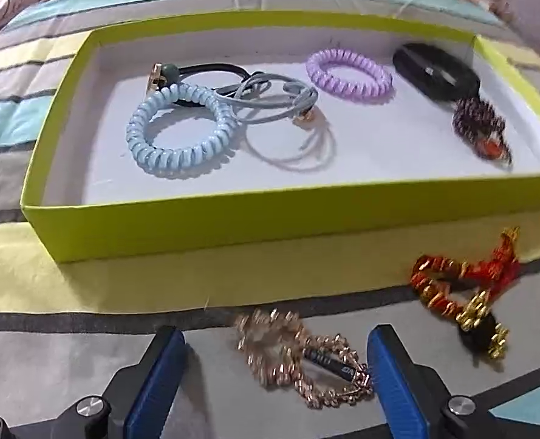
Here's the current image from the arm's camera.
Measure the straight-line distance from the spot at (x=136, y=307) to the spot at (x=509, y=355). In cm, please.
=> Approximately 14.9 cm
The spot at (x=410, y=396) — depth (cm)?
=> Approximately 7.8 cm
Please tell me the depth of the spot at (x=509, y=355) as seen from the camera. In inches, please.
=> Approximately 4.8 in
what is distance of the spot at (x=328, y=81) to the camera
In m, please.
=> Approximately 0.208 m
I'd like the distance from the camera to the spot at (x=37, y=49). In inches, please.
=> Approximately 9.6 in
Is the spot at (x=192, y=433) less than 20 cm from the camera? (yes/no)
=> Yes
